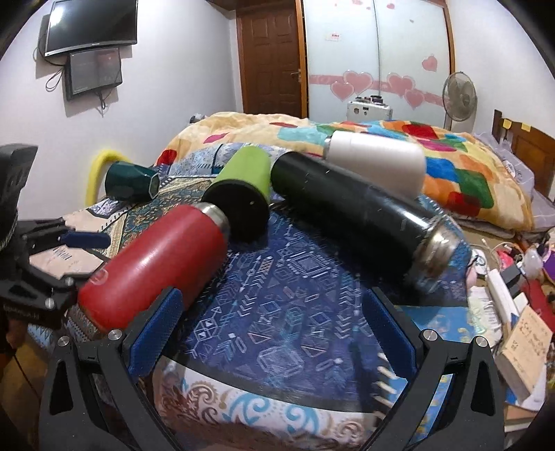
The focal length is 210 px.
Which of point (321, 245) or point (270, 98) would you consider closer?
point (321, 245)

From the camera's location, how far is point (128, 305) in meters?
0.09

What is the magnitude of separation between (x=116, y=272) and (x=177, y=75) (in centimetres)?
199.7

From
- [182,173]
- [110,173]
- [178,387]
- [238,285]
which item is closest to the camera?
[178,387]

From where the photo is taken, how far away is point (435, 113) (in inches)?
53.36

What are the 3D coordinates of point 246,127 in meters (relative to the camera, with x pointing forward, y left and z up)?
(0.636, 0.079, 0.330)

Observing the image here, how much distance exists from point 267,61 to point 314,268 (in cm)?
281.9

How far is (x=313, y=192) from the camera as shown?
0.626ft

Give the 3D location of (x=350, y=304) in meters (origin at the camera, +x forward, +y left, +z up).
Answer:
(0.140, -0.056, -0.053)

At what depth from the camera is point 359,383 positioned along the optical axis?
3.60 inches

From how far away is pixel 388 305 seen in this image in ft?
0.28

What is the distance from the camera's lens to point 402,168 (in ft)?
0.71

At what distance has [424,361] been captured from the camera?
0.05 metres

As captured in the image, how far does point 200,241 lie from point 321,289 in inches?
3.66

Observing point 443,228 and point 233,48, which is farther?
point 233,48

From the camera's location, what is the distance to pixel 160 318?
0.08 metres

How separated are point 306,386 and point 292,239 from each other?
5.30 inches

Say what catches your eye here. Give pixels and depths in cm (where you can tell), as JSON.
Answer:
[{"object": "red bottle", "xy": [156, 267], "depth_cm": 11.2}, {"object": "black flask", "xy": [350, 215], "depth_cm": 15.7}, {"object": "white bottle", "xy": [377, 160], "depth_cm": 22.7}, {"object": "smaller screen", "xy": [94, 70]}, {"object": "brown wooden door", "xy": [271, 56], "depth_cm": 198.7}, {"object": "frosted sliding wardrobe", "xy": [377, 52]}]
